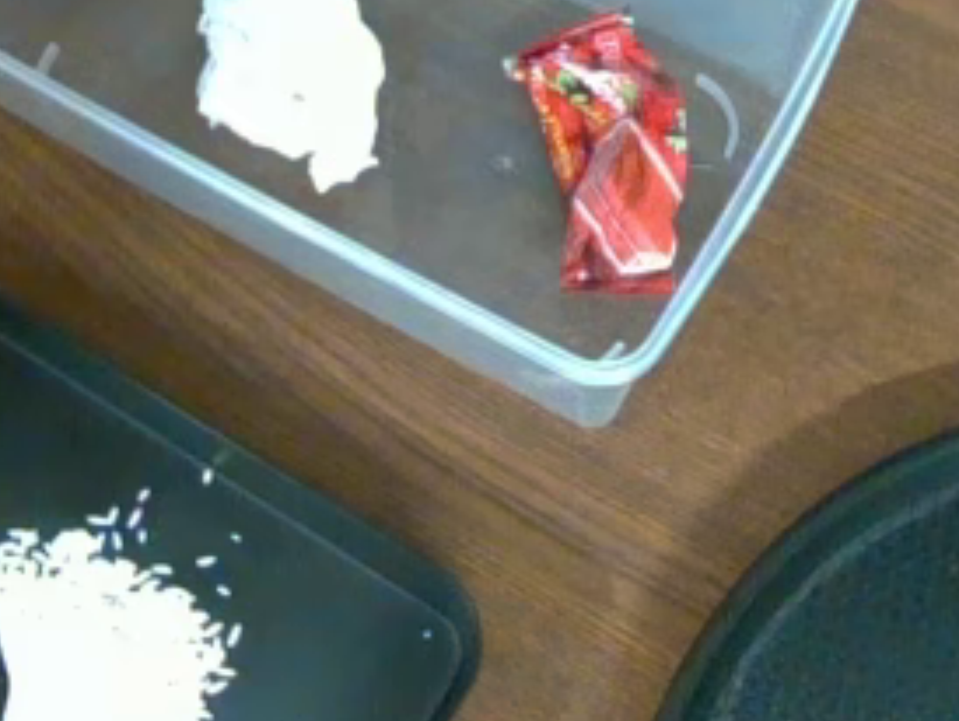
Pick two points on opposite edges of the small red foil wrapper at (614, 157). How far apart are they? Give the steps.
Real size ~ 5.2 cm
Endpoints: (554, 173), (683, 140)
Apparent size = sqrt((683 - 554)**2 + (173 - 140)**2) = 133 px
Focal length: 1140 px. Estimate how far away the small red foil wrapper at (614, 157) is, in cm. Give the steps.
Depth = focal length * real size / apparent size = 1140 * 5.2 / 133 = 44.6 cm
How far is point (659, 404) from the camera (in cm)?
41.2
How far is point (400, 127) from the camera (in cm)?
45.6
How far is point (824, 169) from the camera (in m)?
0.454
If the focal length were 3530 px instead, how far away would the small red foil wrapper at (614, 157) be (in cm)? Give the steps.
Depth = focal length * real size / apparent size = 3530 * 5.2 / 133 = 138.0 cm
